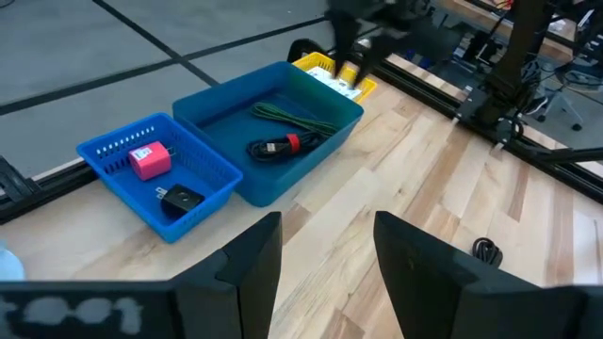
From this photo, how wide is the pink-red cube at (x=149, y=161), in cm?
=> About 5 centimetres.
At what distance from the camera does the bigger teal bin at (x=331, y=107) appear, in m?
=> It's 0.55 metres away.
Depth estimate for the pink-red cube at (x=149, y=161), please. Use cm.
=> Close to 37 centimetres.
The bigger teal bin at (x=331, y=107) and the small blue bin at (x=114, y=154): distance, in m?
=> Around 0.34 metres.
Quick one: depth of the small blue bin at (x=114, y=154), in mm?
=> I'd estimate 369 millimetres.
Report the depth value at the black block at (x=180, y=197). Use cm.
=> About 35 centimetres from the camera.
